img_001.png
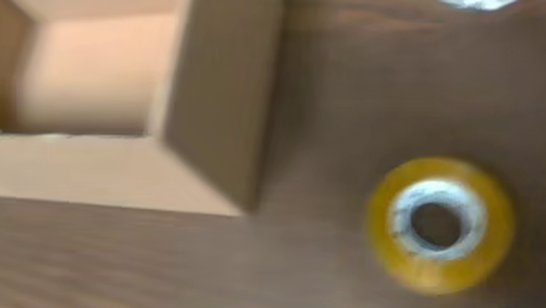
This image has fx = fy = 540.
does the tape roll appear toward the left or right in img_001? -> Right
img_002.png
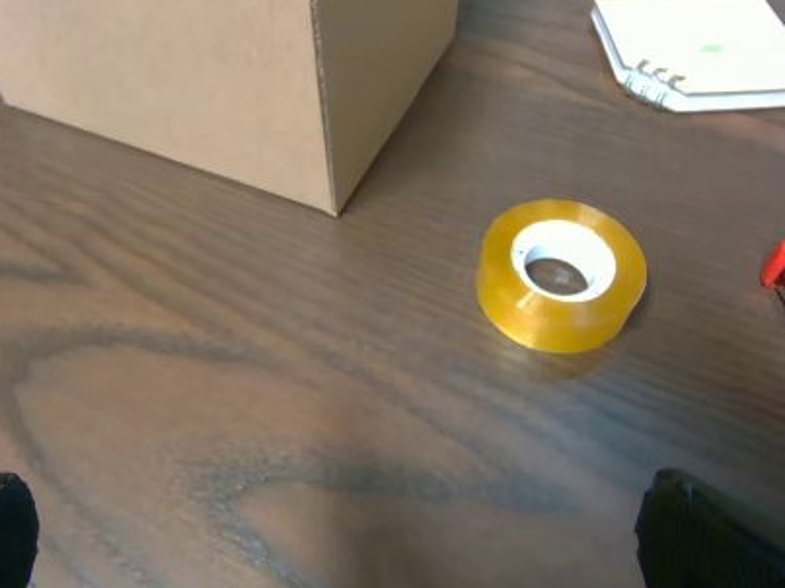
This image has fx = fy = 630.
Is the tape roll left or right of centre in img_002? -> Right
